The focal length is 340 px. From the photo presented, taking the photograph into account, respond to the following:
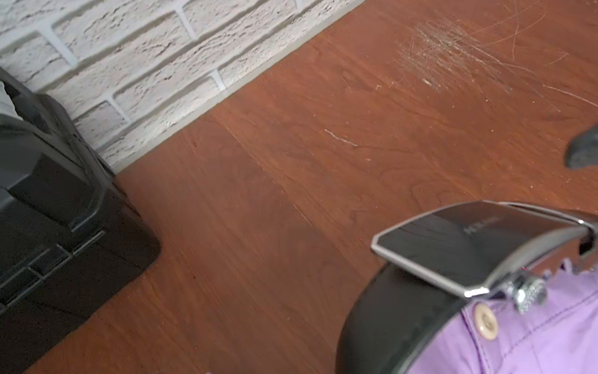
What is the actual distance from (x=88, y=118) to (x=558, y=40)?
65.6cm

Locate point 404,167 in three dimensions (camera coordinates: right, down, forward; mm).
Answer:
(131, -21, 407)

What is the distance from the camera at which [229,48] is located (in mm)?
560

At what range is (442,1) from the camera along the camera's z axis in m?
0.550

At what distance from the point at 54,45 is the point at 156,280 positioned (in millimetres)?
274

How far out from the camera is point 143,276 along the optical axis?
0.426 meters

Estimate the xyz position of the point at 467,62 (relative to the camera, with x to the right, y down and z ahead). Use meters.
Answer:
(0.243, -0.166, 0.469)

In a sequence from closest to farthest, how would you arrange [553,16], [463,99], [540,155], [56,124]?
1. [540,155]
2. [56,124]
3. [463,99]
4. [553,16]

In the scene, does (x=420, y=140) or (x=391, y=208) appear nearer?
(x=391, y=208)

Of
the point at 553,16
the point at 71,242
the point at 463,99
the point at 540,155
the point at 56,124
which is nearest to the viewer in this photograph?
the point at 71,242

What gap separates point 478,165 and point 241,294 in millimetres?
301

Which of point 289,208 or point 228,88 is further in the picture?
point 228,88

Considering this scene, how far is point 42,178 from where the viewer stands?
0.302 meters

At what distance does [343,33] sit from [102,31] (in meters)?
0.329

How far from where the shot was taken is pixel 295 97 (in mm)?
517

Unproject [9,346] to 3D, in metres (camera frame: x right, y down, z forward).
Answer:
(-0.265, 0.140, 0.363)

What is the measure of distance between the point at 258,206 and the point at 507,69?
0.378 meters

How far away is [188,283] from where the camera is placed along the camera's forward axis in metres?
0.406

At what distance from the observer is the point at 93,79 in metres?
0.483

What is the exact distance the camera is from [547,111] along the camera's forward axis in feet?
1.299

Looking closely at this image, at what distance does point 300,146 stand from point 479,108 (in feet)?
0.788

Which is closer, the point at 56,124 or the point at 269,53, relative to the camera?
the point at 56,124

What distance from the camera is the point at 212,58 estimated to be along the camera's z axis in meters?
0.556
